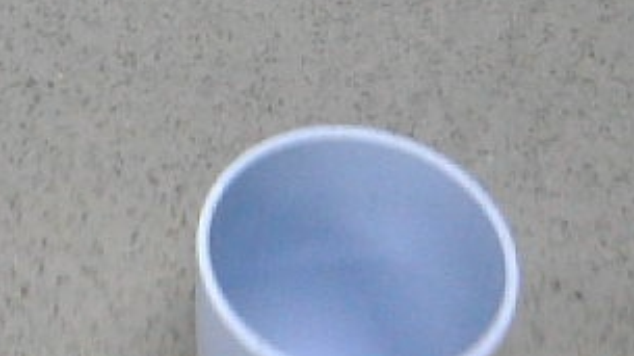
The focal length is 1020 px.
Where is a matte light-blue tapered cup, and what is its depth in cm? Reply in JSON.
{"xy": [358, 259], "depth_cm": 30.5}
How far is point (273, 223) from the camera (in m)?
0.288
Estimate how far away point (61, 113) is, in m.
0.412
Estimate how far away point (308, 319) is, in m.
0.323
